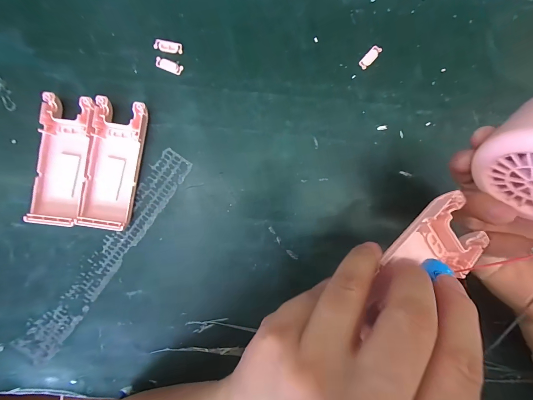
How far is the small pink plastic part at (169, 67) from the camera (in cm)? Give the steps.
Opposite edges: (155, 60), (183, 71)
True size ≈ 2.6 cm
Size in the image = √((183 - 155)² + (71 - 60)²) = 30 px
Focal length ≈ 250 px
Depth = focal length × true size / size in the image = 250 × 2.6 / 30 = 21.7 cm
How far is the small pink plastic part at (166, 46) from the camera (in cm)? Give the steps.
Opposite edges: (153, 44), (182, 49)
True size ≈ 2.6 cm
Size in the image = √((182 - 153)² + (49 - 44)²) = 29 px
Depth = focal length × true size / size in the image = 250 × 2.6 / 29 = 22.4 cm
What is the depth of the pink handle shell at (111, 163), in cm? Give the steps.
Opposite edges: (134, 101), (114, 230)
True size ≈ 10.9 cm
Size in the image = √((134 - 114)² + (230 - 101)²) = 131 px
Depth = focal length × true size / size in the image = 250 × 10.9 / 131 = 20.8 cm
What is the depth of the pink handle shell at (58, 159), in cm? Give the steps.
Opposite edges: (54, 93), (34, 223)
True size ≈ 10.8 cm
Size in the image = √((54 - 34)² + (223 - 93)²) = 132 px
Depth = focal length × true size / size in the image = 250 × 10.8 / 132 = 20.5 cm
